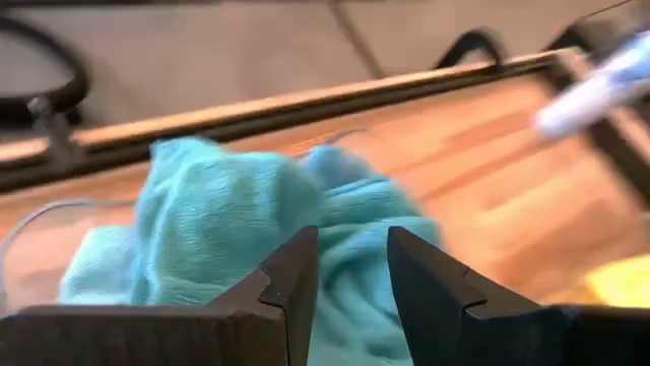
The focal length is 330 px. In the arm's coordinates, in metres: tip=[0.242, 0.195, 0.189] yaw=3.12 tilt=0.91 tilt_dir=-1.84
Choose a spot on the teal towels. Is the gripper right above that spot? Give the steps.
Teal towels: at (212, 203)
Where the gripper would land: (268, 322)
Error right in the image: about -0.053 m
Error up in the image: about 0.049 m
Image right, in the arm's axes = (cos(yaw), sin(yaw)) = (cos(3.12), sin(3.12)) = (-1.000, 0.022)
Image up, in the arm's axes = (-sin(yaw), cos(yaw)) = (-0.022, -1.000)
Move = error right * image right + error up * image up = -0.053 * (-1.000, 0.022) + 0.049 * (-0.022, -1.000) = (0.052, -0.050) m
New position = tip + move = (0.242, 0.195) + (0.052, -0.050) = (0.294, 0.145) m
Length of the move = sqrt(0.052^2 + (-0.050)^2) = 0.072 m
Lined up (within 0.02 m)? 0.072 >= 0.02, so no
